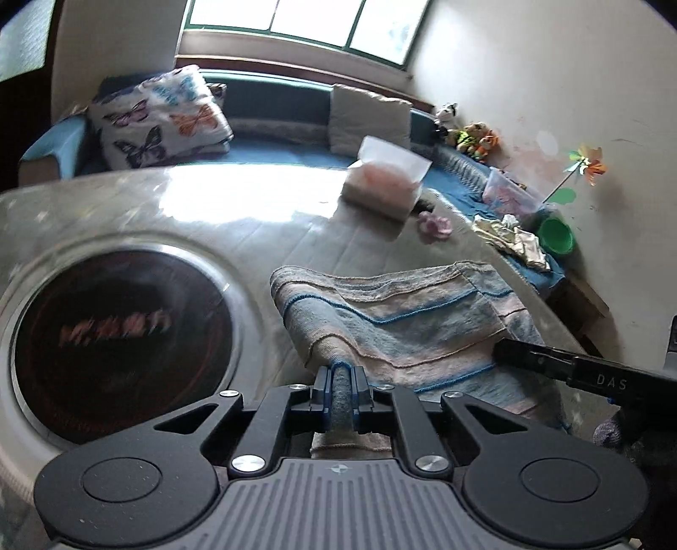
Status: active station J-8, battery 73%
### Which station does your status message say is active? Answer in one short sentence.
The active station is J-8.

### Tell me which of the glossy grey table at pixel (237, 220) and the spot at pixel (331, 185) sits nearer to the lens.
glossy grey table at pixel (237, 220)

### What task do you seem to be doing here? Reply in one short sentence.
I seem to be handling or folding a striped cloth on a table.

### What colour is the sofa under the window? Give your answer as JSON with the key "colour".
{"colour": "blue"}

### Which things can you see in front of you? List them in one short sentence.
I can see a striped cloth, a table with a round dark inset, a pack of tissues, a sofa with cushions, some soft toys, a pinwheel and a window.

